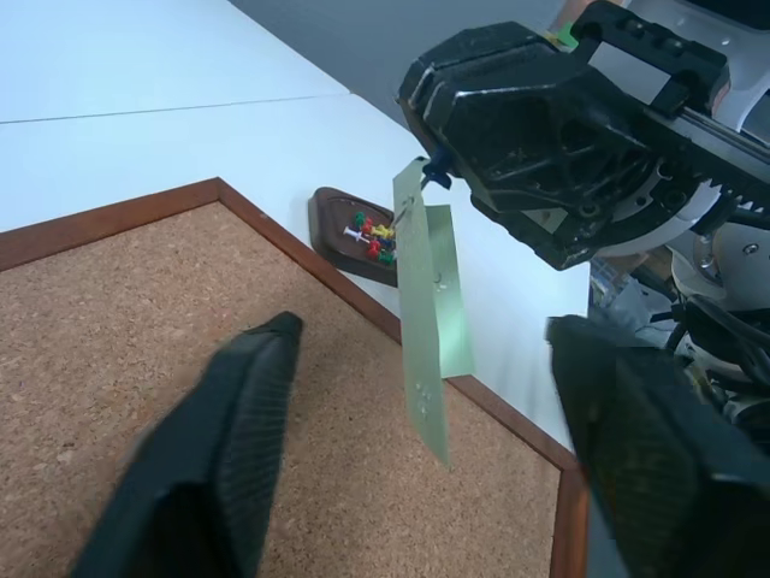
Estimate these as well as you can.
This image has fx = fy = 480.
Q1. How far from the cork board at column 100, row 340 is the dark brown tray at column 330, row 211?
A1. 20 cm

